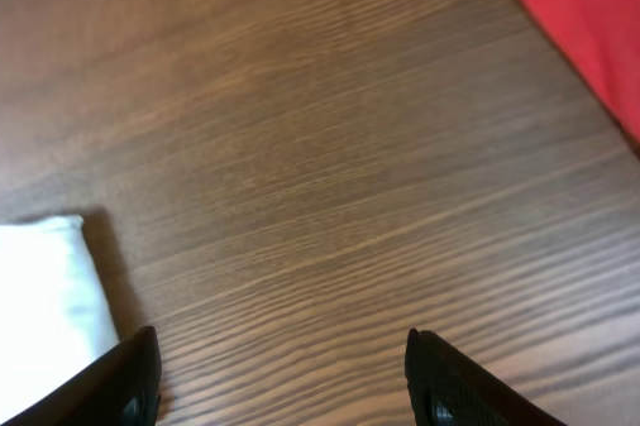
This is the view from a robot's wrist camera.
**Question:** How much distance separates the camera from the white cloth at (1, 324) in centimetres?
**Answer:** The depth is 24.1cm.

**Question:** Which direction and how far sideways to align the fingertips with the white cloth in centimetres?
**Answer:** 17.3cm to the left to line up with the white cloth.

